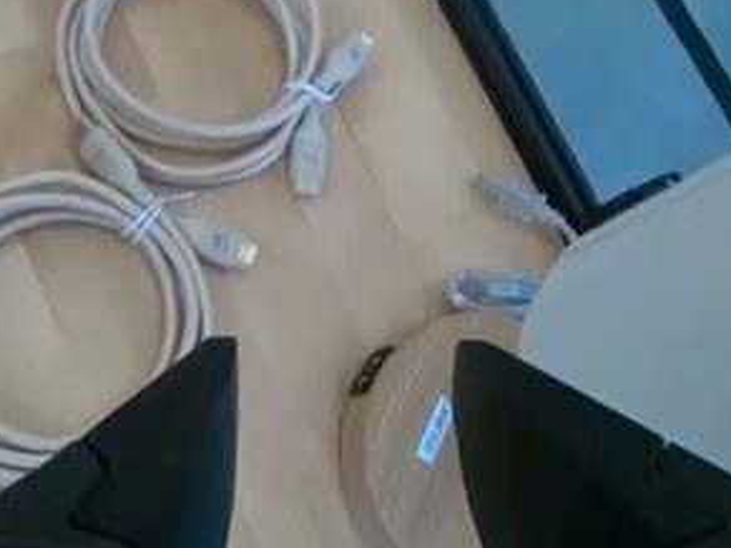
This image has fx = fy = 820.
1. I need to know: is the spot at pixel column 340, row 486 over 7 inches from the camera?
yes
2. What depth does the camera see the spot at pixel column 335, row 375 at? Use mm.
426 millimetres
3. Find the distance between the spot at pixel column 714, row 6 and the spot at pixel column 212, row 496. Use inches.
81.9 inches
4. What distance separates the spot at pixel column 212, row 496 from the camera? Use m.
0.085 metres
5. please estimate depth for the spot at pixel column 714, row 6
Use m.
1.901 metres
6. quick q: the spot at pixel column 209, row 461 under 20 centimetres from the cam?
yes
